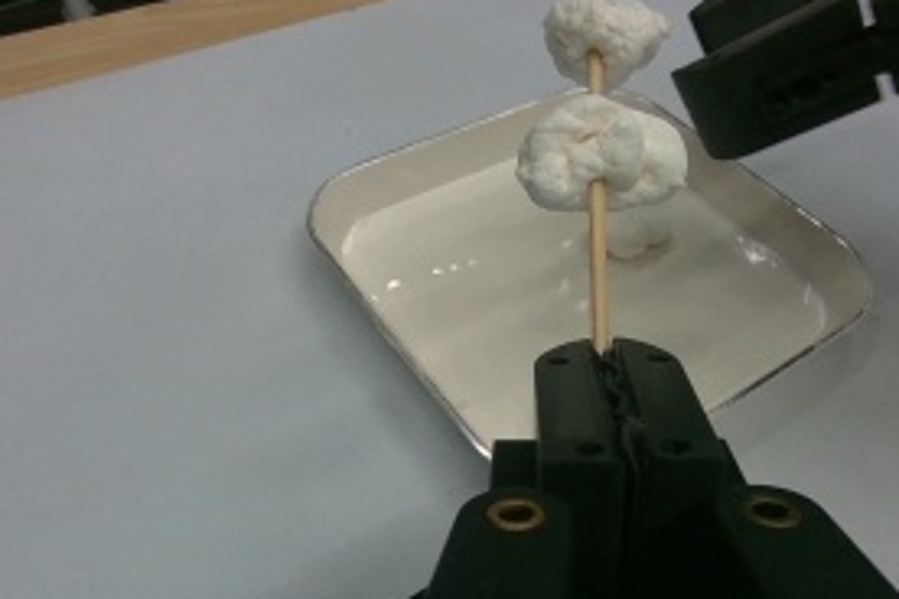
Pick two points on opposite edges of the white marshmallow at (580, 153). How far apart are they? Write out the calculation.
Physical span ≈ 2.3 cm
Opposite edges: (522, 153), (685, 153)
Apparent span = 685 − 522 = 163 px
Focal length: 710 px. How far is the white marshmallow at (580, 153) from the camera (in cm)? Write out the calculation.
Depth = focal length × physical span / apparent span = 710 × 2.3 / 163 = 10.0 cm
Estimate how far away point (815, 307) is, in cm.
24.7
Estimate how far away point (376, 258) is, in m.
0.25
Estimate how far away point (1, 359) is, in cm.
21.7
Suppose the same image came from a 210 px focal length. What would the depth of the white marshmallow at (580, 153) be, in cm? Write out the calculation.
Depth = focal length × physical span / apparent span = 210 × 2.3 / 163 = 3.0 cm
